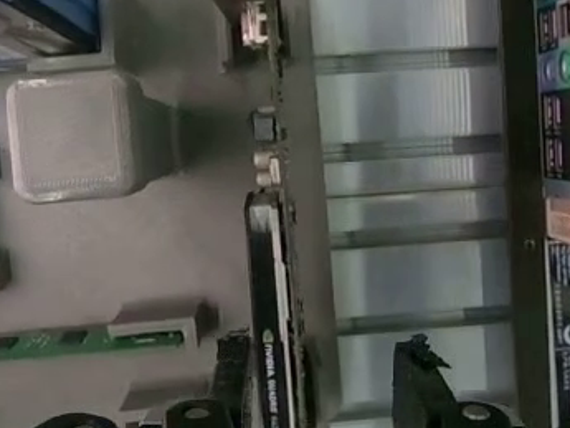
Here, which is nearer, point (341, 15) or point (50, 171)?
point (50, 171)

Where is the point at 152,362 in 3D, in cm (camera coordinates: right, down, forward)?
(-5.8, 6.5, 29.3)

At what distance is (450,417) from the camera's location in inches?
4.10

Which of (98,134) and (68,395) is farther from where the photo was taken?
(68,395)

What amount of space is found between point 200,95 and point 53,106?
0.14 meters

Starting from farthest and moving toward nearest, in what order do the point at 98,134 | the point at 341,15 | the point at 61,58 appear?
the point at 341,15 > the point at 61,58 > the point at 98,134

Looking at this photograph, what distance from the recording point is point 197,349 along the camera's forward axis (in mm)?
273

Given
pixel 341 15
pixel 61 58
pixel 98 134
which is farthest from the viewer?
pixel 341 15

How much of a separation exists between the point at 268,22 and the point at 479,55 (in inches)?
4.99

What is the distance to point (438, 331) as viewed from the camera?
30.4 cm

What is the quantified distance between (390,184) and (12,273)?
0.567ft

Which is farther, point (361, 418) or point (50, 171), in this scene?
point (361, 418)

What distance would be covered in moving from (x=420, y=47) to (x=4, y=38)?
17.4cm

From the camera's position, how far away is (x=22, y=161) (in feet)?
0.48

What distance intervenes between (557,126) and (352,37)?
0.10m

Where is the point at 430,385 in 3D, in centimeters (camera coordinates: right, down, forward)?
(2.7, 3.2, 12.3)

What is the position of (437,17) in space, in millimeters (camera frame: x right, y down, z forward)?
(69, -89, 288)

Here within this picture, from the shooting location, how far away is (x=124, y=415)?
279mm

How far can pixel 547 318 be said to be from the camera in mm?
288

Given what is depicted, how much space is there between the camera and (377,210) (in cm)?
29.8

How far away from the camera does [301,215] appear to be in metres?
0.29

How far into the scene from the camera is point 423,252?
0.30m

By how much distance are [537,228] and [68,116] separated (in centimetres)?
21.2
